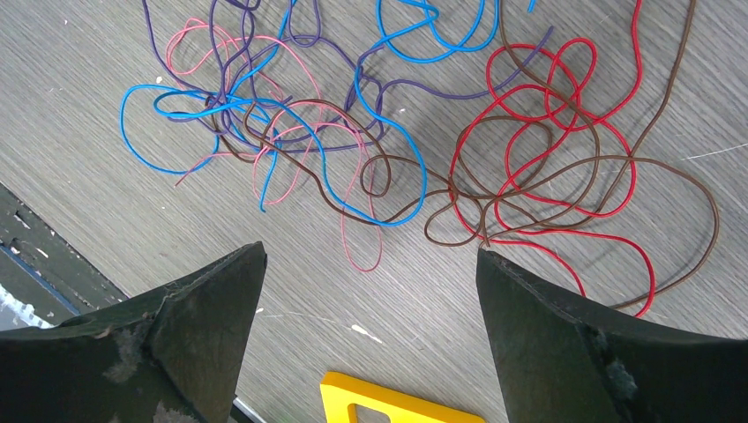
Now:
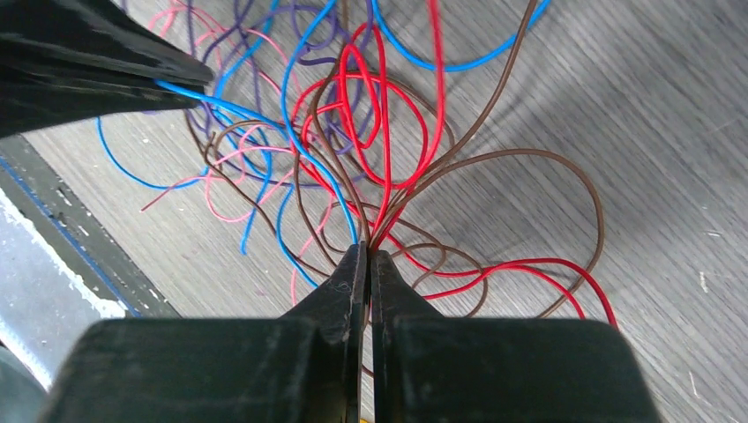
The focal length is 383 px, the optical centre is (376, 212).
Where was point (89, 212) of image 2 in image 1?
[53, 231]
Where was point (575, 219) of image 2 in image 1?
[473, 155]
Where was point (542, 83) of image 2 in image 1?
[441, 70]
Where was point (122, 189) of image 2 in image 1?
[98, 200]
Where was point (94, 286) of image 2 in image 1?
[49, 313]
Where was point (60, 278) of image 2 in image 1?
[0, 316]
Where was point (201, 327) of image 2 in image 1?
on the gripper
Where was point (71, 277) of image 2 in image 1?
[18, 309]
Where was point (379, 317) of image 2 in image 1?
on the gripper
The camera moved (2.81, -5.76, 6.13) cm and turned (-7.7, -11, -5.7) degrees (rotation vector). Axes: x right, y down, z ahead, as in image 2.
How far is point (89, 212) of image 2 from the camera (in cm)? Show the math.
Same point in image 1: (53, 231)
Lens distortion: small
Corrected for the turn = (53, 231) rotated by (7.7, 11, 5.7) degrees = (163, 155)
Shift in x = 163 - 89 = 74 px
Pixels from centre = 163 - 376 = -213 px
Depth = (focal length · move right - pixels from centre · move ahead) / shift = (383 · 2.81 - (-213) · 6.13) / 74 = (1076.23 - (-1305.69)) / 74 = 2381.92 / 74 = 32.2 cm
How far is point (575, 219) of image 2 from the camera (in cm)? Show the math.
Same point in image 1: (473, 155)
Lens distortion: small
Corrected for the turn = (473, 155) rotated by (7.7, 11, 5.7) degrees = (569, 110)
Shift in y = 110 - 219 = -109 px
Pixels from centre = 110 - 212 = -102 px
Depth = (focal length · move down - pixels from centre · move ahead) / shift = (383 · (-5.76) - (-102) · 6.13) / (-109) = (-2206.08 - (-625.26)) / (-109) = -1580.82 / (-109) = 14.5 cm
